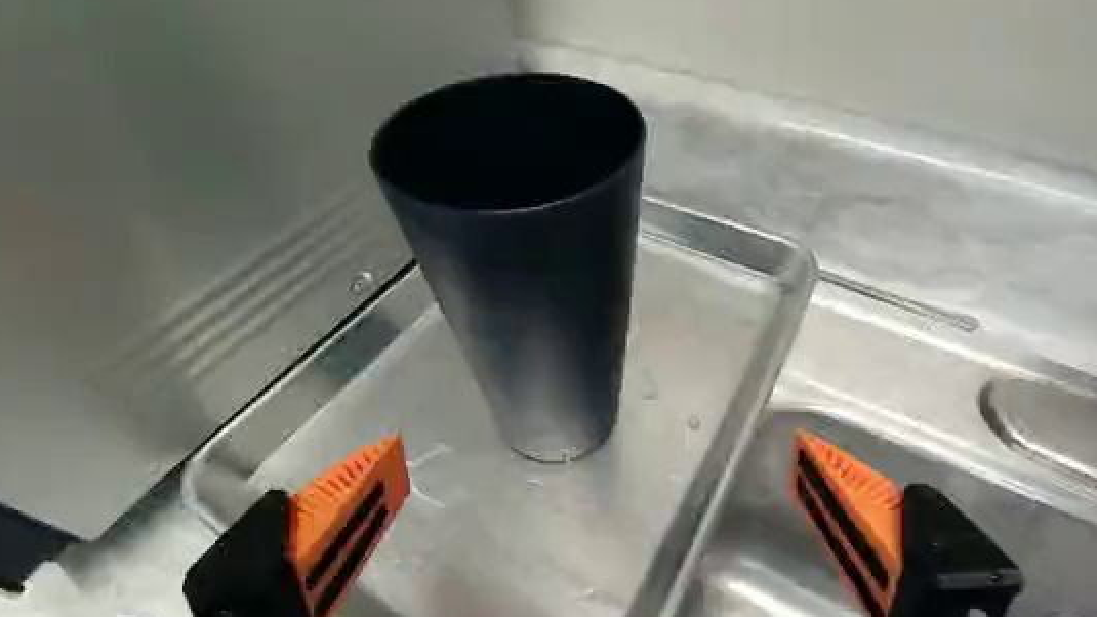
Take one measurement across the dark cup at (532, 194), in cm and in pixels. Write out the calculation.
Real span ≈ 13.7 cm
Opposite edges: (477, 81), (621, 376)
Span in pixels = √((621 - 477)² + (376 - 81)²) = 328 px
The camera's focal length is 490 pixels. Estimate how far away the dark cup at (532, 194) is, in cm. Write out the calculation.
Depth = focal length · real span / span in pixels = 490 · 13.7 / 328 = 20.5 cm
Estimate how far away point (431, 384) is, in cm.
29.1
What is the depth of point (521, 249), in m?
0.144
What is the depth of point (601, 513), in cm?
24.4
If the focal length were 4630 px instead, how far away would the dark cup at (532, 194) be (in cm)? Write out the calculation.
Depth = focal length · real span / span in pixels = 4630 · 13.7 / 328 = 193.4 cm
